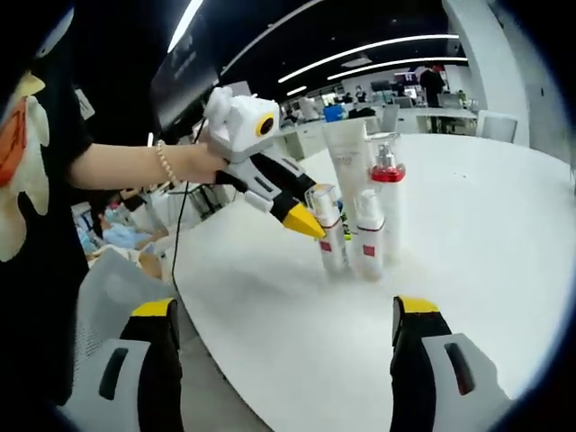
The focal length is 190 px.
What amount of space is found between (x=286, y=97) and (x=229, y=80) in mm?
1725

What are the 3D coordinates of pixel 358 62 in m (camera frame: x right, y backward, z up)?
(2.119, -3.822, 4.459)

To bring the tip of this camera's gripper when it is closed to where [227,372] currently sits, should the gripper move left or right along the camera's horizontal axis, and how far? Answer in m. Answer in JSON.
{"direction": "left", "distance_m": 0.080}

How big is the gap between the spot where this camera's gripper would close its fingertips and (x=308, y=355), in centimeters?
10.1

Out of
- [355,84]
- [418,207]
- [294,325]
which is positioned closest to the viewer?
[294,325]

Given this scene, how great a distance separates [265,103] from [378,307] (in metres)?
0.263

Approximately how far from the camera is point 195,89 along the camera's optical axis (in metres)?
0.557

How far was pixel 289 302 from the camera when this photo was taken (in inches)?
9.44

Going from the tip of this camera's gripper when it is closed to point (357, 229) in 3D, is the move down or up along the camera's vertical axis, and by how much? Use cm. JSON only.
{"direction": "up", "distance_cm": 4.1}

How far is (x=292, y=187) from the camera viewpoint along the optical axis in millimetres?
245

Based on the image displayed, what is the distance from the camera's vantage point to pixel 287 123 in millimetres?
4214

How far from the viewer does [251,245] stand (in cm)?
40.4

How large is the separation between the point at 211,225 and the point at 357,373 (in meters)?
0.572

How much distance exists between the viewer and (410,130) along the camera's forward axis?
1672mm

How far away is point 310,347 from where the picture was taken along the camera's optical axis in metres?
0.173

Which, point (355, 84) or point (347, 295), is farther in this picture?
point (355, 84)

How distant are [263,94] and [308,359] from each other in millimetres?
5847

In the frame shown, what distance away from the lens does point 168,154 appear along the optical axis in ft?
0.711

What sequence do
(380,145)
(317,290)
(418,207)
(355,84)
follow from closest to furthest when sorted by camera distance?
(380,145), (317,290), (418,207), (355,84)

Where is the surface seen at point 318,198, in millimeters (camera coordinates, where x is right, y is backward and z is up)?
(35, -199, 20)

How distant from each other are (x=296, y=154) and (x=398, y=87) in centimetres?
329.0

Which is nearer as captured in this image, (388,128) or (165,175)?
(165,175)

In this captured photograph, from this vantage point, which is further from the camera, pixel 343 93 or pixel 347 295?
pixel 343 93

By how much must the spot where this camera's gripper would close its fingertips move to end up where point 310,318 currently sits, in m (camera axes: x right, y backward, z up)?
(0.020, -0.080, -0.067)

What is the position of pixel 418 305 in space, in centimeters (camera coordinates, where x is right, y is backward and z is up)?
(7.0, -7.4, -4.6)

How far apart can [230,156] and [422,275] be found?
10.88 inches

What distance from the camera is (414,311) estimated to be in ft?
0.228
